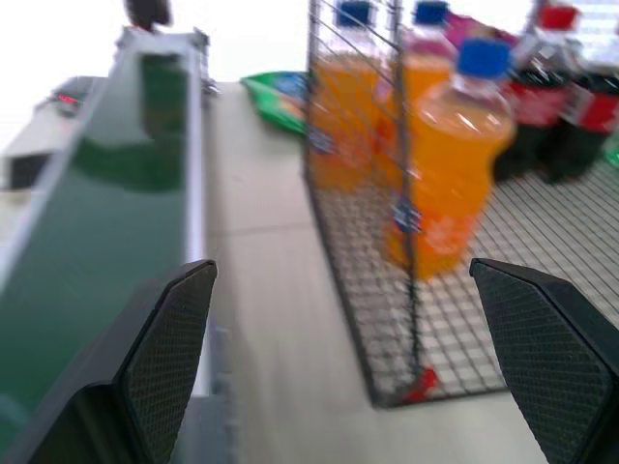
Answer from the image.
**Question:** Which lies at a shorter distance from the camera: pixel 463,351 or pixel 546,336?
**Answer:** pixel 546,336

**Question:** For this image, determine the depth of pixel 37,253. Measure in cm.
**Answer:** about 20.0 cm

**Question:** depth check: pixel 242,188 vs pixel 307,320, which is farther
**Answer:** pixel 242,188

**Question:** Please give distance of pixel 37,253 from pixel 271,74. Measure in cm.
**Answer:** about 45.3 cm

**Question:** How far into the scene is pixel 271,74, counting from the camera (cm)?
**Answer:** about 56.9 cm

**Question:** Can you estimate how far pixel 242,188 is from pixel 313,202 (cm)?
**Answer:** about 7.1 cm

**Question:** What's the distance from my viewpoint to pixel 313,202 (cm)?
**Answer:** about 35.9 cm

